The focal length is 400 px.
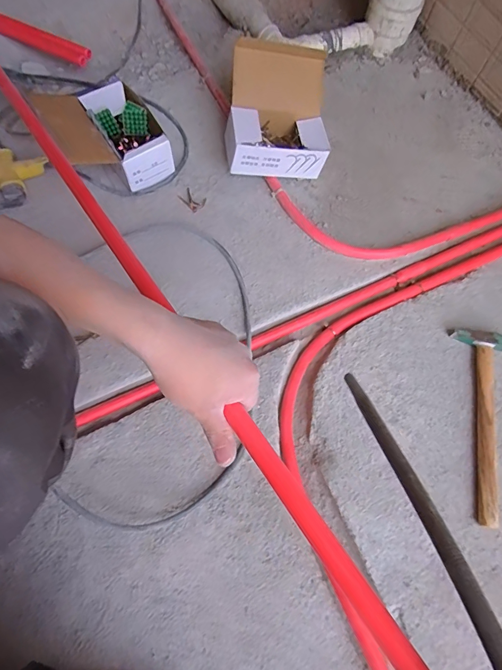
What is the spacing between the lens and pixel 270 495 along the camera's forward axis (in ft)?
1.904

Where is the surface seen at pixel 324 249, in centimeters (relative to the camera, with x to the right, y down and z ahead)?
(13.7, -15.9, 74.1)

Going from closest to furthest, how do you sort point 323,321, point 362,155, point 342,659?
point 342,659
point 323,321
point 362,155

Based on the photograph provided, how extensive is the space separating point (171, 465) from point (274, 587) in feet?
0.713

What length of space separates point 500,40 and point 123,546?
116.2 cm

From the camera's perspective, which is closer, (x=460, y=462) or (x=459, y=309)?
(x=460, y=462)

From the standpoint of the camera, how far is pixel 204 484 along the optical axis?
1.907 ft

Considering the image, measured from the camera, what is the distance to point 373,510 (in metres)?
0.579

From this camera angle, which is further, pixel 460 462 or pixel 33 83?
pixel 33 83

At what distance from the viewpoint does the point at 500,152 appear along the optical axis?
0.862 metres

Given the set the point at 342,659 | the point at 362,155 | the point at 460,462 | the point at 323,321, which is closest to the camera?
the point at 342,659

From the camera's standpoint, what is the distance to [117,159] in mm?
700

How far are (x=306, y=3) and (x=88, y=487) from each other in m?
1.186

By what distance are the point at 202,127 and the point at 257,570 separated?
0.832m

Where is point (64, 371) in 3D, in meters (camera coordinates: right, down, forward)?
(-0.099, 0.020, 0.210)

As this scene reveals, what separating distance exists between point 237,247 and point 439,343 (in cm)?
39.7

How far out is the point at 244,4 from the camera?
3.003 ft

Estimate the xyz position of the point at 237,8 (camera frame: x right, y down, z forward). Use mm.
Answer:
(-31, -758, 922)

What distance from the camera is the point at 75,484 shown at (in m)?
0.570

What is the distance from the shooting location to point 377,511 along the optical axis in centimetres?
57.9

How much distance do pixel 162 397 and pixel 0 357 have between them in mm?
470

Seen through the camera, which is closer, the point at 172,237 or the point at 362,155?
the point at 172,237

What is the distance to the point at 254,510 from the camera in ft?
1.880
